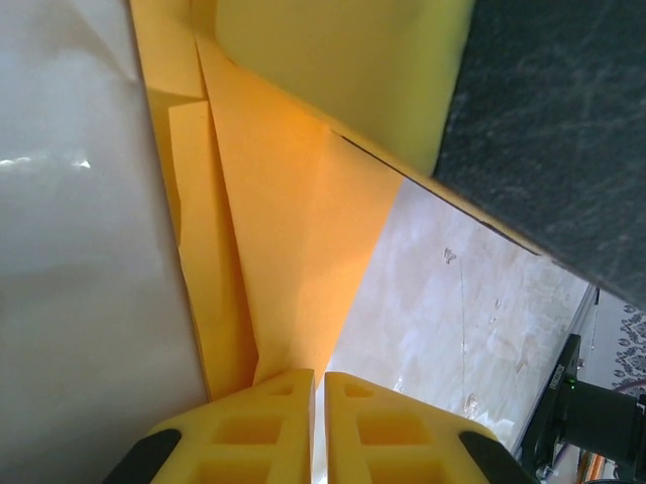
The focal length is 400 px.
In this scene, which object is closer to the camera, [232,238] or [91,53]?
[91,53]

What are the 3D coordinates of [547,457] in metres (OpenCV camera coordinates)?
(0.210, 0.192, 0.356)

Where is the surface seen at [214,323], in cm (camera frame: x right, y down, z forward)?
(-2.0, 1.5, 7.7)

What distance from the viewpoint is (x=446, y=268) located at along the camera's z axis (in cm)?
15.9

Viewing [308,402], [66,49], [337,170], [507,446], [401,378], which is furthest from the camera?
[507,446]

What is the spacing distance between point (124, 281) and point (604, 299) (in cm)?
74.4

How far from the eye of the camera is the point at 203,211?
2.80 inches

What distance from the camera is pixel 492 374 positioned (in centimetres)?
23.0

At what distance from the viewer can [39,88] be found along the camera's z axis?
5.1 cm

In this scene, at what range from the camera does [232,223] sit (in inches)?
3.00

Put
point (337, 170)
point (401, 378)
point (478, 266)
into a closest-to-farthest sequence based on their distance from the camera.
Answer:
point (337, 170), point (401, 378), point (478, 266)

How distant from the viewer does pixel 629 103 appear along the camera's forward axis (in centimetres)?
3.0

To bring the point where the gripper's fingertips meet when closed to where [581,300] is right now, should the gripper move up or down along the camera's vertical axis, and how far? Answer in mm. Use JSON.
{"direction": "down", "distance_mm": 35}

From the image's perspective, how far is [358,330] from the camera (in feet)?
0.383

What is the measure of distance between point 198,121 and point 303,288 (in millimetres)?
44

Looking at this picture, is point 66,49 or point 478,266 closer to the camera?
point 66,49

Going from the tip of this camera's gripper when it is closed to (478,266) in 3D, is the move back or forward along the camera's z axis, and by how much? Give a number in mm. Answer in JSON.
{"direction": "forward", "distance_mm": 93}

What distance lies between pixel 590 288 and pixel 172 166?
639 millimetres

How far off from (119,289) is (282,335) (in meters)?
0.038

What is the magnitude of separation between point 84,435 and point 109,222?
3.4 cm

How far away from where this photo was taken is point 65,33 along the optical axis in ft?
0.173

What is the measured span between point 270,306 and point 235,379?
1.7cm

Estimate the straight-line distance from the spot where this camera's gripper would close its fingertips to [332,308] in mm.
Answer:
21

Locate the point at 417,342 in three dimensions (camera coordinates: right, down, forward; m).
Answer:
(0.038, 0.036, 0.147)

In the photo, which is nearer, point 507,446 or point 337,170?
point 337,170

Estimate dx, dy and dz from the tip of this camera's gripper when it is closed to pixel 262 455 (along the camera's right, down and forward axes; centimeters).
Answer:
(-0.9, -0.3, -3.6)

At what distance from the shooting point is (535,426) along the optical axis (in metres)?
0.340
